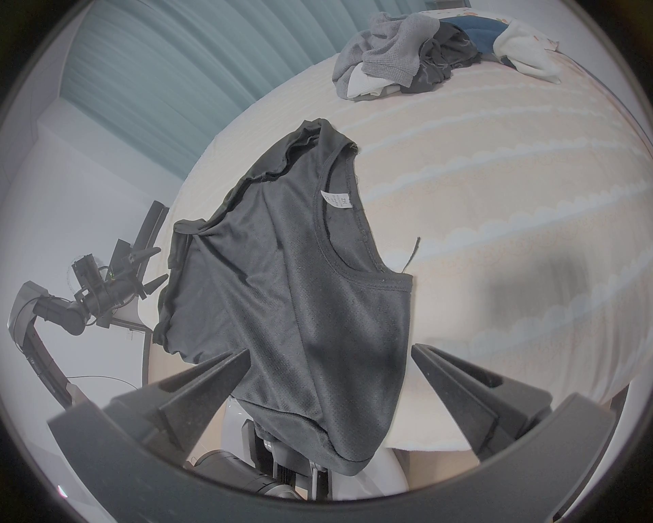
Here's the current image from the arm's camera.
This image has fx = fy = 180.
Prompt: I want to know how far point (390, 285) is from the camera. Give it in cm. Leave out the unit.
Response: 12.5

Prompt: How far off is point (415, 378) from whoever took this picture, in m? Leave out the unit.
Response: 0.099

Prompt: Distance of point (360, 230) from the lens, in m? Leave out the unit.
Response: 0.162

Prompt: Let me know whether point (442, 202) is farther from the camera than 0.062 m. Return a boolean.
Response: true

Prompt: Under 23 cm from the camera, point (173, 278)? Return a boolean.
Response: false

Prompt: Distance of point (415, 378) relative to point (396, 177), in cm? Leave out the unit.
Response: 17.8

